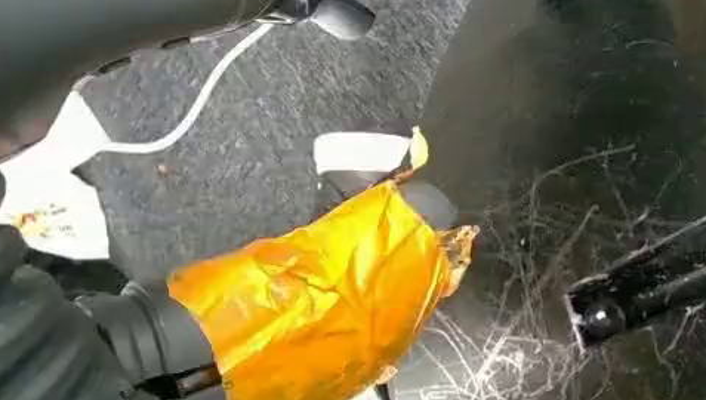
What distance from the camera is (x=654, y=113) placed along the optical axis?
3.44 inches

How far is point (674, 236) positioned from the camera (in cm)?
7.9

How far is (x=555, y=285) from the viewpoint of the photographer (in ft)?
0.311

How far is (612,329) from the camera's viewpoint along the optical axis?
88mm

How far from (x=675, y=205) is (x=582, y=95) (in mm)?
30

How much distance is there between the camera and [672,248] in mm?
80

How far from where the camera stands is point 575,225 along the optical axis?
0.094m

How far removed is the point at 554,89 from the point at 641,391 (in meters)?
0.056

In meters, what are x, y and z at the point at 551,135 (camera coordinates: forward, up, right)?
(0.106, 0.011, 0.034)

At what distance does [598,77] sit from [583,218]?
25 millimetres

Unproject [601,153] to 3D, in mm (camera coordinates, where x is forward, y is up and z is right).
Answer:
(94, 7, 39)

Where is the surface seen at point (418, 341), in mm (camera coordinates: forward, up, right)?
(120, -26, 13)

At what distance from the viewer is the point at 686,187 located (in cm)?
7.9

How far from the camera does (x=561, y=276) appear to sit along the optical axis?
94 millimetres

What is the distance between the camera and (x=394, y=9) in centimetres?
74.6

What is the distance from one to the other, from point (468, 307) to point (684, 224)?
4.3 centimetres
